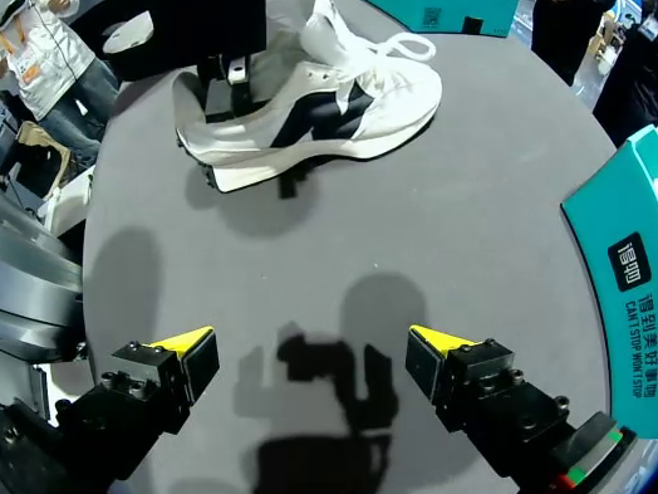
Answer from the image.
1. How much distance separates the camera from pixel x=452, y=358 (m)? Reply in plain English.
The estimated depth of pixel x=452, y=358 from the camera is 0.079 meters.
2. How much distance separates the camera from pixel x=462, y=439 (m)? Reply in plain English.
The estimated depth of pixel x=462, y=439 from the camera is 0.171 meters.
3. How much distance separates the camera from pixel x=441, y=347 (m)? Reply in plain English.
The estimated depth of pixel x=441, y=347 from the camera is 0.091 meters.
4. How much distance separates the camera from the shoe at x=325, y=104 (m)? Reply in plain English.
The estimated depth of the shoe at x=325, y=104 from the camera is 0.209 meters.
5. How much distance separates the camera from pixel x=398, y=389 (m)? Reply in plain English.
The estimated depth of pixel x=398, y=389 from the camera is 0.194 meters.
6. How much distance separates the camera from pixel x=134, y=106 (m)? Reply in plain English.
The estimated depth of pixel x=134, y=106 from the camera is 0.340 meters.
